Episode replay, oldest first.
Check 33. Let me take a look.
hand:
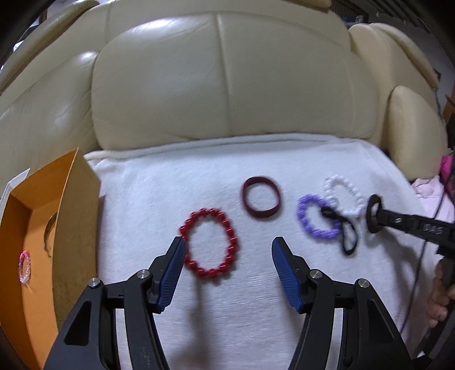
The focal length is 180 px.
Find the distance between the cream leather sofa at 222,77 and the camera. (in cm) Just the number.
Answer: 20.7
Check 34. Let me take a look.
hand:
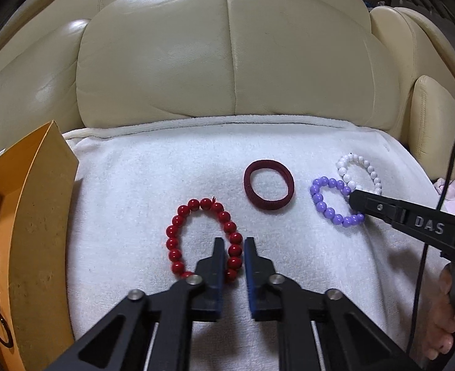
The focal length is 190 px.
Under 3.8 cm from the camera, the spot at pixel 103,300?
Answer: Nope
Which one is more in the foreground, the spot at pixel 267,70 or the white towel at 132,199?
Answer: white towel at 132,199
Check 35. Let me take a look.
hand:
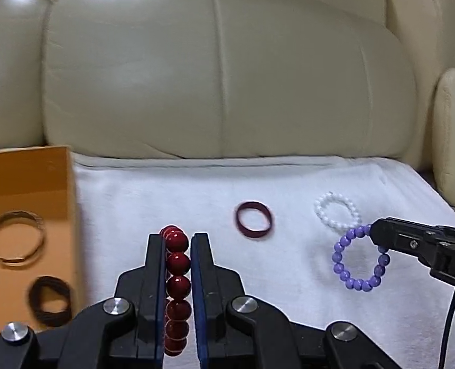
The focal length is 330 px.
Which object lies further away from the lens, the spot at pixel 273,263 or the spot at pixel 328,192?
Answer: spot at pixel 328,192
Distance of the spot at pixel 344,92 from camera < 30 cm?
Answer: Nope
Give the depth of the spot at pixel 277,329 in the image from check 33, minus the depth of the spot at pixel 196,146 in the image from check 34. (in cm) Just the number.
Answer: -9.2
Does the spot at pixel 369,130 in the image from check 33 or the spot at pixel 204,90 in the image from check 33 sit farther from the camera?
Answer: spot at pixel 369,130 in the image from check 33
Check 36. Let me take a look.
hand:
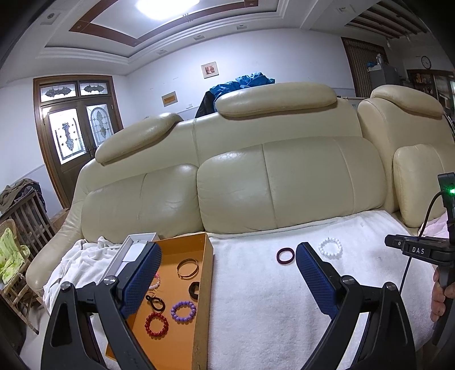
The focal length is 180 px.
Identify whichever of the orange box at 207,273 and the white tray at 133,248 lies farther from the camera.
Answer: white tray
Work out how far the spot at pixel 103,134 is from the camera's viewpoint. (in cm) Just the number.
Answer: 286.7
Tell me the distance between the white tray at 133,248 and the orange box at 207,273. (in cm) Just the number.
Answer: 35.2
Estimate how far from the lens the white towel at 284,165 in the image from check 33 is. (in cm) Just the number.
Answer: 22.6
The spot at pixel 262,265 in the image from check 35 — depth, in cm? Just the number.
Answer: 32.1
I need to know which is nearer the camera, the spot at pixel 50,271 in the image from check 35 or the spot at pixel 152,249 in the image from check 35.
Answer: spot at pixel 152,249 in the image from check 35
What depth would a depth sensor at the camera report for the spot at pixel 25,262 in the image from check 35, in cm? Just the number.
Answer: 25.4
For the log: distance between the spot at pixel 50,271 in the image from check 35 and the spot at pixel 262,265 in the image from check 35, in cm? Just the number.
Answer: 20.5
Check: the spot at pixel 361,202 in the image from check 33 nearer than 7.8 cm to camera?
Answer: Nope
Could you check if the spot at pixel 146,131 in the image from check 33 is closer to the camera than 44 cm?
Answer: Yep
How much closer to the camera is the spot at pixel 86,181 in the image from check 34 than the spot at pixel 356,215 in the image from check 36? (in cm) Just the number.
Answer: 29.3
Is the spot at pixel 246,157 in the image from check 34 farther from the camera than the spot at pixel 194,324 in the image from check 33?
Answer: Yep
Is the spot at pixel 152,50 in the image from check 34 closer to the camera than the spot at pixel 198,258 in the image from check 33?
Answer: Nope
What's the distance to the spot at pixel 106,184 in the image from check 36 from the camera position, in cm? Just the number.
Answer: 76.6
